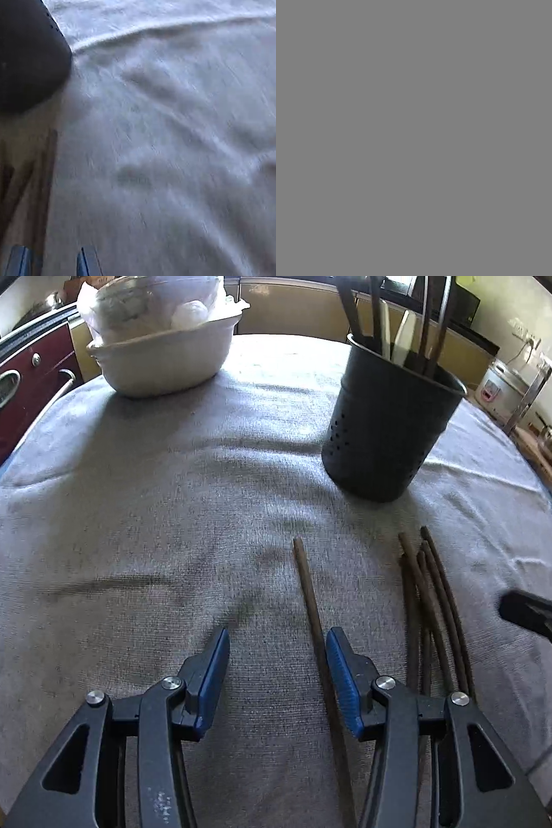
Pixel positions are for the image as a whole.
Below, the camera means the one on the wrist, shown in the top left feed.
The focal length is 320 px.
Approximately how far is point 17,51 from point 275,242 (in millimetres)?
177

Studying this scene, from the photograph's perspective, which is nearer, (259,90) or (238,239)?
(238,239)

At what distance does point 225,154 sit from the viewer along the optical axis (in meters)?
0.166

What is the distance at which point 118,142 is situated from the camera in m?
0.184

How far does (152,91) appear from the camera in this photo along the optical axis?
0.198 metres

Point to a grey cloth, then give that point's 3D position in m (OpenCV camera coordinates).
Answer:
(252,74), at (0.073, -0.040, 0.188)

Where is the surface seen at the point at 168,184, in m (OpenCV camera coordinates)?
(0.016, 0.024, 0.164)

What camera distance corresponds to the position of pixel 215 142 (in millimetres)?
170

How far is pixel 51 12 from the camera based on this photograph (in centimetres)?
27.8

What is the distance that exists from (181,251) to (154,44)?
0.139 metres

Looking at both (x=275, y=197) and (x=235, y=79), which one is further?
(x=235, y=79)

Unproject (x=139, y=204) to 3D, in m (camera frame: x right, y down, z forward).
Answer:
(0.001, 0.033, 0.162)

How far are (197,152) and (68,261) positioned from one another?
0.290ft

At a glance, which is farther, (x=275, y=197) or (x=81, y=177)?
(x=81, y=177)

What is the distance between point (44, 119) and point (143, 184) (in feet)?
0.278

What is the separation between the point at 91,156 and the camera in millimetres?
183

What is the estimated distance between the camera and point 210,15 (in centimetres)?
22.4

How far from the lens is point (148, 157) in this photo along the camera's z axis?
17.5 cm
